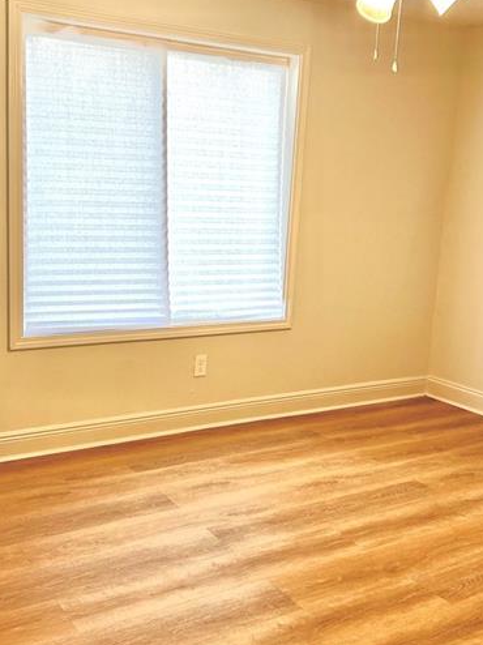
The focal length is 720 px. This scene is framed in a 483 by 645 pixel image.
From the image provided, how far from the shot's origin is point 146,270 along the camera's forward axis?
376 cm

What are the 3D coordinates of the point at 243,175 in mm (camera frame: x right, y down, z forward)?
(10, -814, 3997)

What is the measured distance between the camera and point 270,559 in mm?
2724

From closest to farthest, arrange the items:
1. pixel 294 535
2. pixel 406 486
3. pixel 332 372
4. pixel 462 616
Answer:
pixel 462 616, pixel 294 535, pixel 406 486, pixel 332 372

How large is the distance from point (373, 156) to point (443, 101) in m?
0.66

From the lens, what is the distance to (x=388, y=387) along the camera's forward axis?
4.85 metres

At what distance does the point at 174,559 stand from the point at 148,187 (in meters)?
1.88

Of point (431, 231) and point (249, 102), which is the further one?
point (431, 231)

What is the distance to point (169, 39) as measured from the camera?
361 cm

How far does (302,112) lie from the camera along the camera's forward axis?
4.08m

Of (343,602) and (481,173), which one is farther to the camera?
(481,173)

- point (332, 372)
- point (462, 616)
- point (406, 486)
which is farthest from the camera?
point (332, 372)

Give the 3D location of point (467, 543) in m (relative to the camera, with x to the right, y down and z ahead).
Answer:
(0.91, 0.89, 2.93)

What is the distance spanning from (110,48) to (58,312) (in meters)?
1.31

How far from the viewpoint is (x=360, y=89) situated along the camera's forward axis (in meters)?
4.30

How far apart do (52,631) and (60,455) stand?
1441 mm

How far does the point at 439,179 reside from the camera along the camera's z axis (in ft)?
15.7

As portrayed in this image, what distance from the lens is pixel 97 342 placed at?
3644 millimetres

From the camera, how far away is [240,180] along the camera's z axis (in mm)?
3992

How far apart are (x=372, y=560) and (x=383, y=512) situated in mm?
440

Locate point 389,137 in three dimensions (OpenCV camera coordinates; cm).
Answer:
(91, -114, 448)

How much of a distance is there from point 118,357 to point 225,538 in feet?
4.10

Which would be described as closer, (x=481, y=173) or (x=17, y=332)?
(x=17, y=332)
